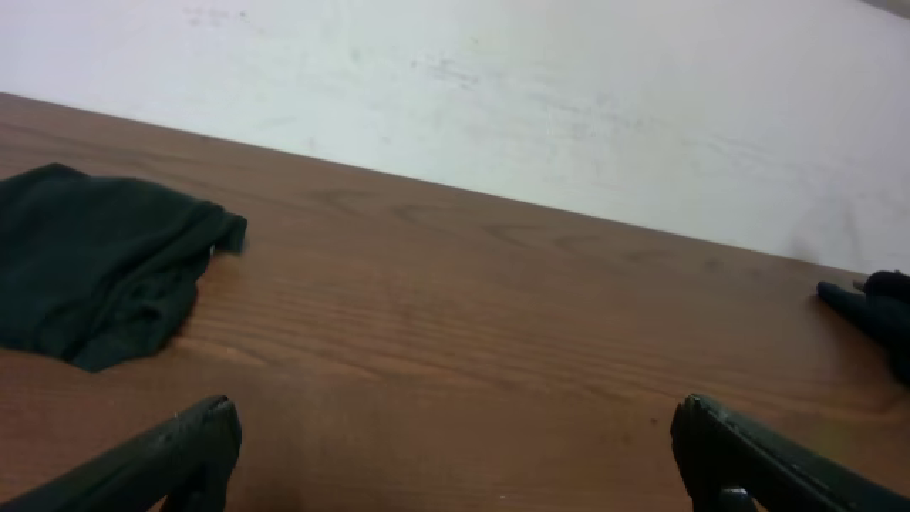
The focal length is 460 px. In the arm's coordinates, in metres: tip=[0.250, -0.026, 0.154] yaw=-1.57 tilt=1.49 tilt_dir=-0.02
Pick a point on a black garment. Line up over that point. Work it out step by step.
Black garment: pixel (108, 239)
Where the gripper would land: below the picture
Offset right in the picture ≈ -0.210 m
Offset up in the picture ≈ 0.210 m
Picture right, in the arm's axes = (cos(yaw), sin(yaw)) = (cos(-1.57), sin(-1.57)) = (0.001, -1.000)
Picture up, in the arm's axes = (-sin(yaw), cos(yaw)) = (1.000, 0.001)
Move = offset right × picture right + offset up × picture up = -0.210 × (0.001, -1.000) + 0.210 × (1.000, 0.001) = (0.210, 0.210) m
New position = tip + move = (0.250, -0.026) + (0.210, 0.210) = (0.460, 0.184) m
Length of the move = √(0.210² + 0.210²) = 0.297 m
Lined up already (within 0.02 m)? 0.297 ≥ 0.02, so no
